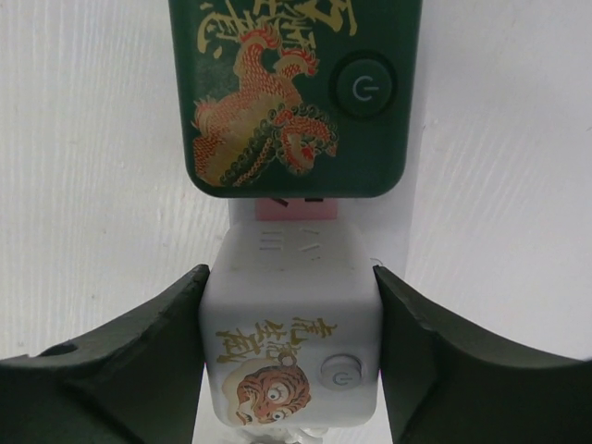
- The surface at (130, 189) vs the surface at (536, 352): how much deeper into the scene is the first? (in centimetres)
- 12.2 cm, approximately.
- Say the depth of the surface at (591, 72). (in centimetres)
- It's roughly 17.4 cm from the lens.
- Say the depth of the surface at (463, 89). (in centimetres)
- Depth: 17.7 cm.
